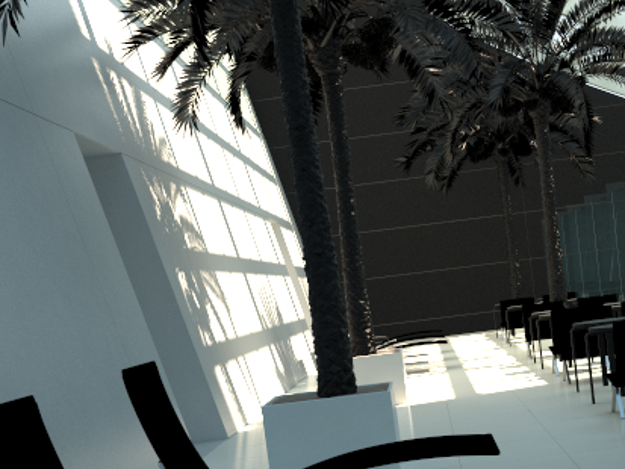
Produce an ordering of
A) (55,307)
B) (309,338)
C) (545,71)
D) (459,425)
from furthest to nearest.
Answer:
1. (309,338)
2. (545,71)
3. (459,425)
4. (55,307)

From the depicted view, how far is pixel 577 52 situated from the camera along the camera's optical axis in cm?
2420

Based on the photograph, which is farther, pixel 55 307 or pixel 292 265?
pixel 292 265

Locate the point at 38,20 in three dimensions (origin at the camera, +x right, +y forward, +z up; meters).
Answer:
(-2.55, 13.18, 1.95)

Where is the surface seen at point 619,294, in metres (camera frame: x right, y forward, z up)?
(4.93, 21.05, -0.94)

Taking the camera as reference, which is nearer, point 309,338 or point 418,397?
point 418,397

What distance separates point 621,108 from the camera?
34.9 metres

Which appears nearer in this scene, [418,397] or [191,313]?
[191,313]

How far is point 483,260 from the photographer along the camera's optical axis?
35046mm

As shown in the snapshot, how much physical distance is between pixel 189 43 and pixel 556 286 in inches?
362

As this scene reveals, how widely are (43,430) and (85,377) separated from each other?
4243 millimetres

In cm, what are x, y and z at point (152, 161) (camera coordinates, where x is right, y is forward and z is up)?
(-192, 1654, 84)

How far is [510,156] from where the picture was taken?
1318 inches

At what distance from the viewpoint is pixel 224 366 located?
16.0 m

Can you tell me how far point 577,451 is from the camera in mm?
9910

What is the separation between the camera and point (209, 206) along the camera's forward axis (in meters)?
20.1

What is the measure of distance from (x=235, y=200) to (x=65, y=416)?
1479 centimetres

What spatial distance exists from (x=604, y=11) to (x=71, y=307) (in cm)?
1463

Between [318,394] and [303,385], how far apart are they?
11634 millimetres

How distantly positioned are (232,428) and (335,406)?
16.8 ft

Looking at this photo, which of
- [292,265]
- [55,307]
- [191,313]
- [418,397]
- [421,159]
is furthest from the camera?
[421,159]

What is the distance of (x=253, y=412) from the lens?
16.9 meters

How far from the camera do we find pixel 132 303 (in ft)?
40.7
